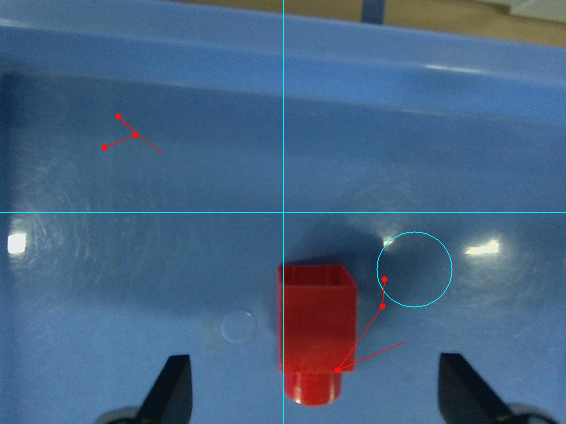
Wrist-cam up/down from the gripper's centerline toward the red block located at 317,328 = up
